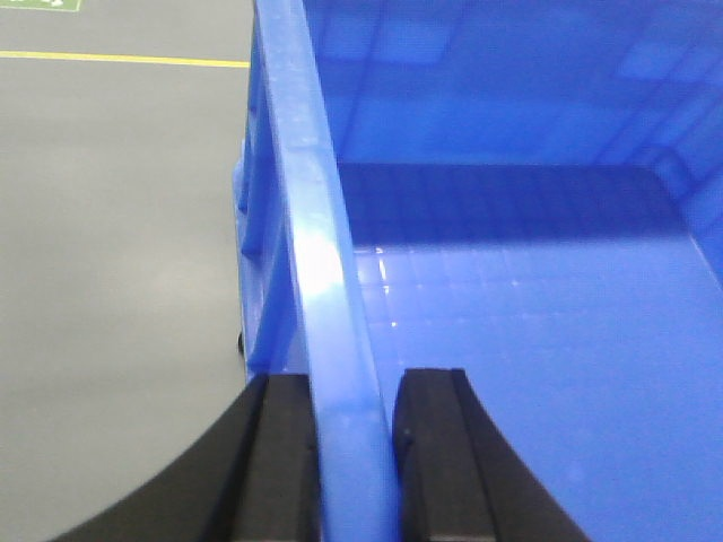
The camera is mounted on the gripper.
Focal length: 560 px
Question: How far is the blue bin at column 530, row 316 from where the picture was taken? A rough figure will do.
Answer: 0.32 m

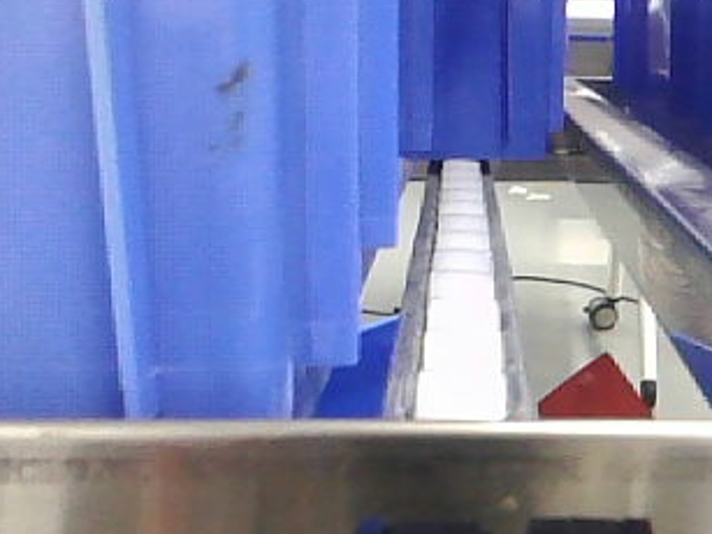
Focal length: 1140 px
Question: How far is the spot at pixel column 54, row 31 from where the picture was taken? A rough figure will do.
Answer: 0.21 m

